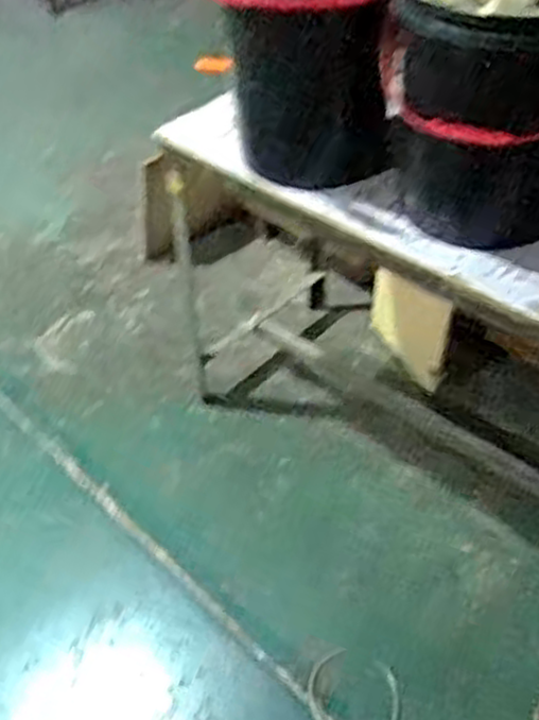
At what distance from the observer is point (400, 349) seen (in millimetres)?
2465

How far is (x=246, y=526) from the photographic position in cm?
192.0

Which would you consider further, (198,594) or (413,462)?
(413,462)

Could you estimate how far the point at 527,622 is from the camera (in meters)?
1.769

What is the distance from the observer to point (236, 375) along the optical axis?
7.639ft

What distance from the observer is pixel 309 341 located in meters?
2.330

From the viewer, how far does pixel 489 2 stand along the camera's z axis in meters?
1.253

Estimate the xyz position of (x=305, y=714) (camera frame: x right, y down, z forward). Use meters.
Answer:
(0.073, 0.723, 1.628)

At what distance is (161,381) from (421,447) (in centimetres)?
76.6

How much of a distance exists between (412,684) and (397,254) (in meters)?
0.902

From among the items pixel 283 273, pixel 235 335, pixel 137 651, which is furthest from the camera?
pixel 283 273

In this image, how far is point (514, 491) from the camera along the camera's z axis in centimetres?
189.4

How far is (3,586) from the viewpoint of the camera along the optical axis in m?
1.974

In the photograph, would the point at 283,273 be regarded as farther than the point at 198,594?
Yes

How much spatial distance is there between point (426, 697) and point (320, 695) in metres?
0.219

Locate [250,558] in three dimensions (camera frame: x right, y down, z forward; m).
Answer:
(-0.043, 0.463, 1.879)

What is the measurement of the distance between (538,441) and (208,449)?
95.4cm

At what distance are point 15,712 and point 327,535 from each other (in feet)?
2.589

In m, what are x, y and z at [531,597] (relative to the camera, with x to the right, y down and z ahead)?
(0.587, 0.533, 1.802)

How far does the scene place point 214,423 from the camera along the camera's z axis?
2332mm

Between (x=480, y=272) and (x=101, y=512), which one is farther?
(x=101, y=512)

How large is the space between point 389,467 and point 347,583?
35.0 cm

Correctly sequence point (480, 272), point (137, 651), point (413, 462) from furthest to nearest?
point (413, 462)
point (137, 651)
point (480, 272)
